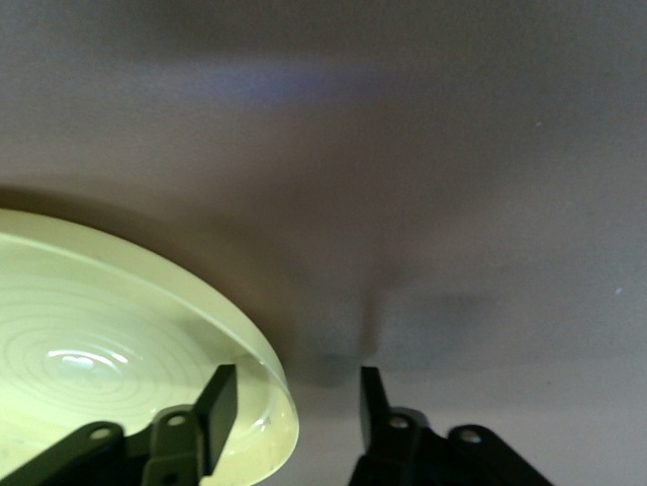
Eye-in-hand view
Measured from the camera, is the spot at pixel (x=228, y=54) farther than the spot at pixel (x=271, y=442)? True or false?

False

What depth does the camera see the spot at pixel (x=57, y=99) at?

Depth: 9.4 centimetres.

The spot at pixel (x=611, y=433) — depth?

19.3 centimetres or so.

